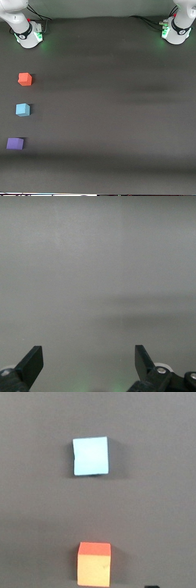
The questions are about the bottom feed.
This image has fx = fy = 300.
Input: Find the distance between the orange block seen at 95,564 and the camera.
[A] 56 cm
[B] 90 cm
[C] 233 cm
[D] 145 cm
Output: A
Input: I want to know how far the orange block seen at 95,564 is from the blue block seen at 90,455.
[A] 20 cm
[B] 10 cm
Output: A
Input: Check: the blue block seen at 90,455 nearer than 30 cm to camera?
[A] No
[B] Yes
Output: A
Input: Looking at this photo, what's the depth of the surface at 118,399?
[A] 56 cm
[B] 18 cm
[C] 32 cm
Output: A
